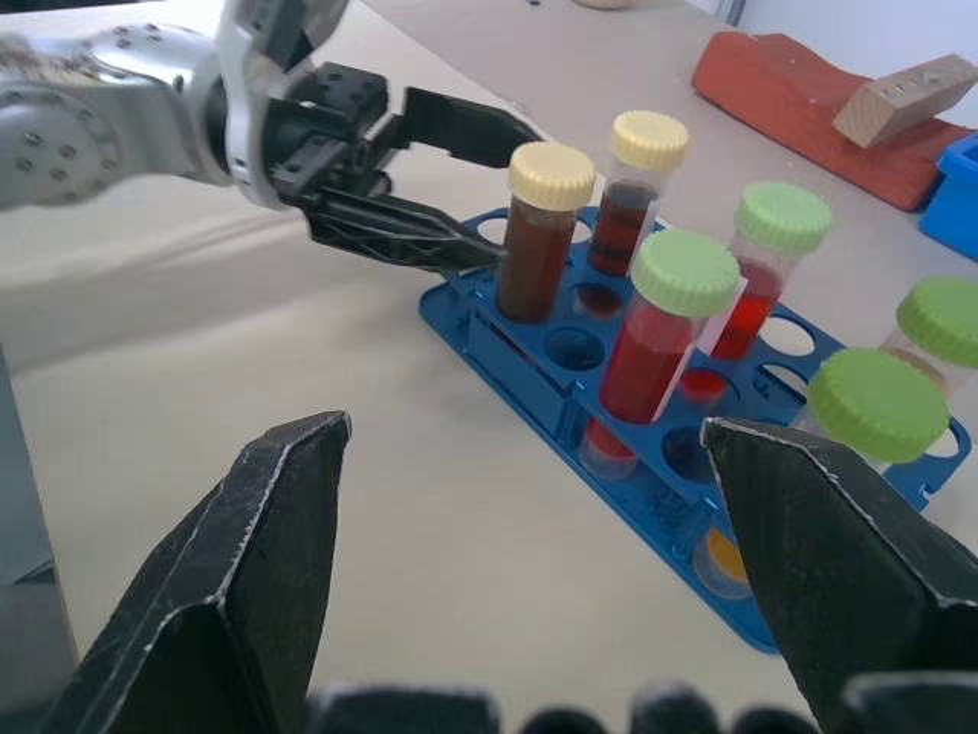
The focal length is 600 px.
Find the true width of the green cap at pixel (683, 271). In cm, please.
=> 3.3 cm
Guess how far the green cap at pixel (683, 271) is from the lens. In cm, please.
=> 19.3 cm
